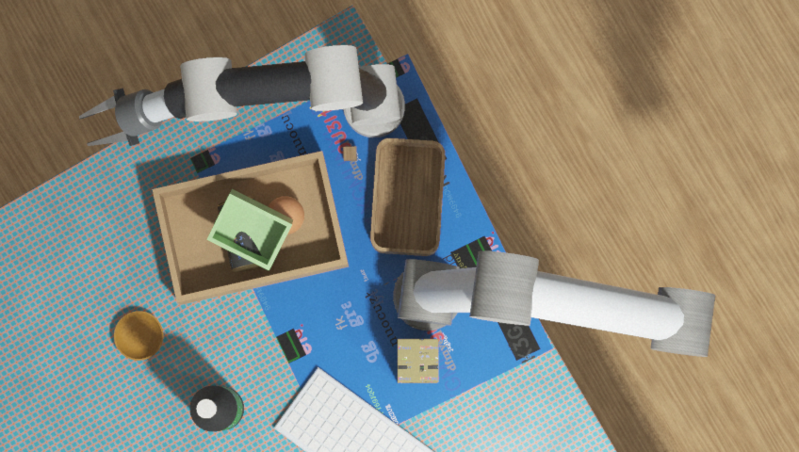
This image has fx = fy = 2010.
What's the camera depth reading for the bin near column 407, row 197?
3.52 meters.
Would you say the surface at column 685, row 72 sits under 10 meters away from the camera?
Yes.
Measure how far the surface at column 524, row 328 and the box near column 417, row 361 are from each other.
0.27 meters.
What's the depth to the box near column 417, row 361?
3.31 meters.
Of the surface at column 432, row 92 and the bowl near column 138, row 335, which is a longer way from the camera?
The surface at column 432, row 92.
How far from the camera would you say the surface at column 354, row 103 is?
3.17 meters.
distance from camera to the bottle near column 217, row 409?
3.23 meters.
